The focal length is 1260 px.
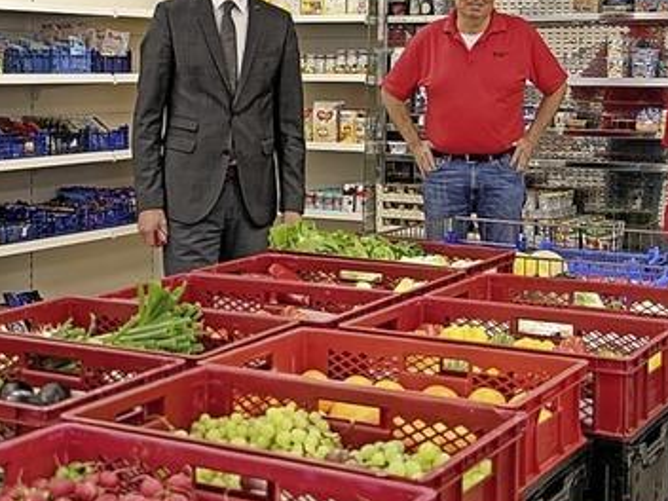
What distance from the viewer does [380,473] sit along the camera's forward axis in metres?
1.61

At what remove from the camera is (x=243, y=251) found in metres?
4.15

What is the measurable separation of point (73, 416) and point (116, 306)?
3.20ft

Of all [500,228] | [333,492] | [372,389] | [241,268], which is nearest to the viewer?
[333,492]

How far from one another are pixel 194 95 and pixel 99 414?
7.42 ft

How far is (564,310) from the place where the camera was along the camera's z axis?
286 cm

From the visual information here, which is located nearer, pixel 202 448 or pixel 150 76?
pixel 202 448

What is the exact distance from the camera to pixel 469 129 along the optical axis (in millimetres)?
4577

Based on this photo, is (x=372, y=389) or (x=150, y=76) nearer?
(x=372, y=389)

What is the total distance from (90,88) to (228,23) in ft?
11.3

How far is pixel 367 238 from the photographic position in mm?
3881

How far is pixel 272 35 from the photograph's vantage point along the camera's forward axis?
4112mm

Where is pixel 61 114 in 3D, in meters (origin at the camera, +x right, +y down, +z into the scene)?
(-1.54, -0.77, 7.01)

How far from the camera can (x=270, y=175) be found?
4.19 meters

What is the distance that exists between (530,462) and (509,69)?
2.75 m

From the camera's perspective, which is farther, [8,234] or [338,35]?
[338,35]

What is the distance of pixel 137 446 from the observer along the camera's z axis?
171 centimetres

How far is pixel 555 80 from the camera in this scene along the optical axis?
4.76 meters

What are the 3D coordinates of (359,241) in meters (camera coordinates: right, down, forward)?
(0.08, -0.03, 3.81)

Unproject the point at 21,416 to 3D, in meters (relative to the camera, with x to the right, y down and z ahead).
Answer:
(-0.46, 0.25, 1.85)

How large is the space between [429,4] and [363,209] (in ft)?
4.12

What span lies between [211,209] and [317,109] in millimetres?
3466

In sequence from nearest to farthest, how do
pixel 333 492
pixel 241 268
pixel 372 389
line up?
pixel 333 492 → pixel 372 389 → pixel 241 268
